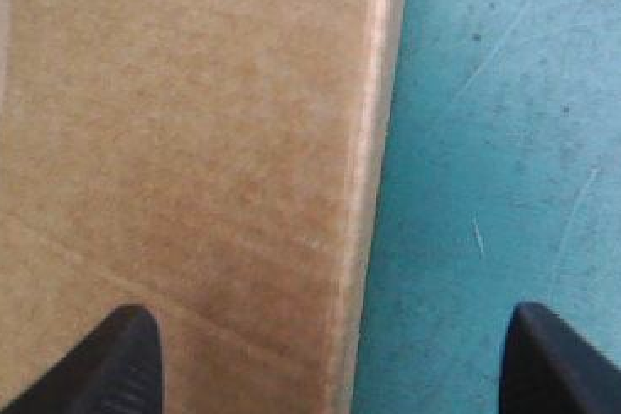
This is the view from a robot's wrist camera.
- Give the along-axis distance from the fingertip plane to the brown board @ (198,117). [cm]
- ~4.1 cm
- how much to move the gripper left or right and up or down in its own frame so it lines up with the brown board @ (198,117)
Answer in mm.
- 23 mm left; 24 mm up
